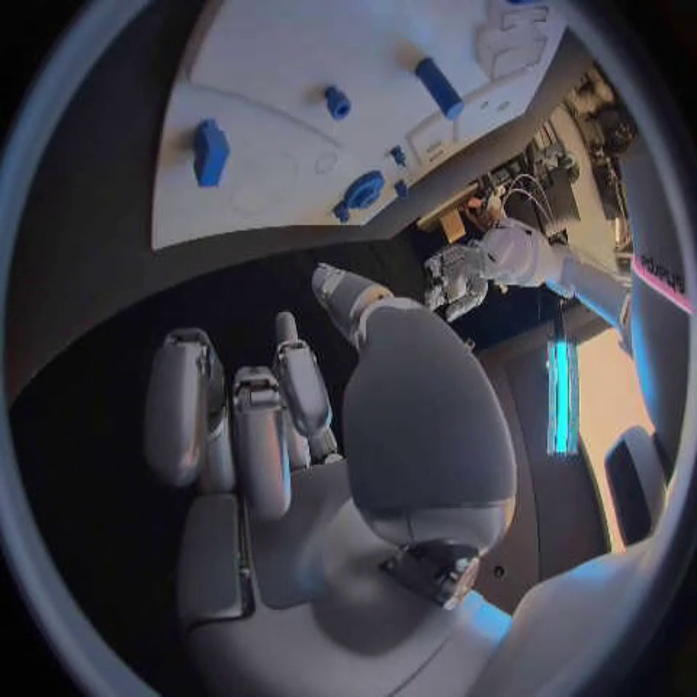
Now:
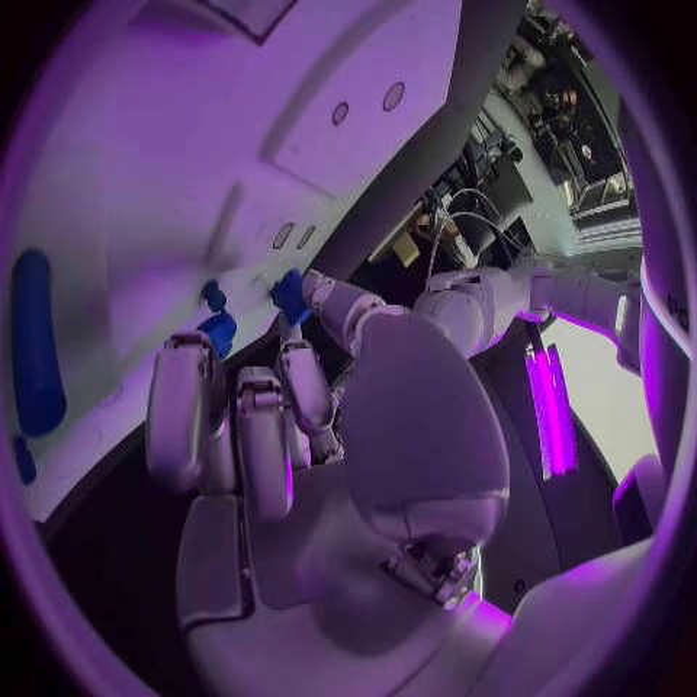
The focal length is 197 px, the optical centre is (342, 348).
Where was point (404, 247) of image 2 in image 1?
[451, 223]
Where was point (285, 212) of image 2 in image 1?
[445, 132]
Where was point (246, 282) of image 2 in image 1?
[407, 158]
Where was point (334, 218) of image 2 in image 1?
[450, 153]
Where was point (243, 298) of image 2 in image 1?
[396, 169]
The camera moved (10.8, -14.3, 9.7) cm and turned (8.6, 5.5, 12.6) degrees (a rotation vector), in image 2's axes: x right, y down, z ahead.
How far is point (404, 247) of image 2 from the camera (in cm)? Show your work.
Match in image 1: (451, 223)
Lens distortion: too large to triangulate
Depth by eye: about 177.6 cm
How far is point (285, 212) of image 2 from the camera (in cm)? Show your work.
Match in image 1: (445, 132)
Lens distortion: too large to triangulate
Depth by eye: about 12.6 cm
